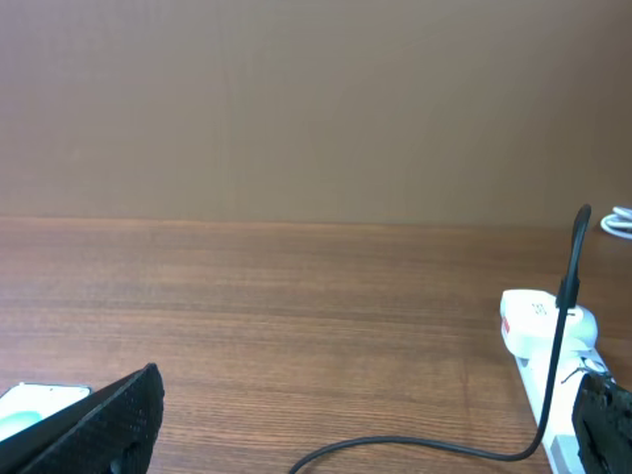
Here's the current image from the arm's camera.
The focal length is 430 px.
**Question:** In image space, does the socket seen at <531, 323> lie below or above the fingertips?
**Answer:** In the frame, the socket seen at <531, 323> is above the fingertips.

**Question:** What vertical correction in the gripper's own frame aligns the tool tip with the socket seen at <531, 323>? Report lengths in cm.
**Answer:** Move 13 cm down.

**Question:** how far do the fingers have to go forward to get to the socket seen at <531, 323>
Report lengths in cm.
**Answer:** 21 cm in the pointing direction.

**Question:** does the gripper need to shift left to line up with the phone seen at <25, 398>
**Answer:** yes

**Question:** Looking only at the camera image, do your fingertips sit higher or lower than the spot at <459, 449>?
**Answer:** The fingertips are higher in the camera image.

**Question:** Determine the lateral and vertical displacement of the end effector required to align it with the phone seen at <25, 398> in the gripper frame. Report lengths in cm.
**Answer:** Shift 27 cm left and 18 cm down.

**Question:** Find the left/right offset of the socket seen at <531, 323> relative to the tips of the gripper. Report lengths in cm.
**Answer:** Roughly 13 cm right.

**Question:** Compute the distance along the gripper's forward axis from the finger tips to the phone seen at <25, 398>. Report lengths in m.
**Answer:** The phone seen at <25, 398> is 0.17 m ahead.

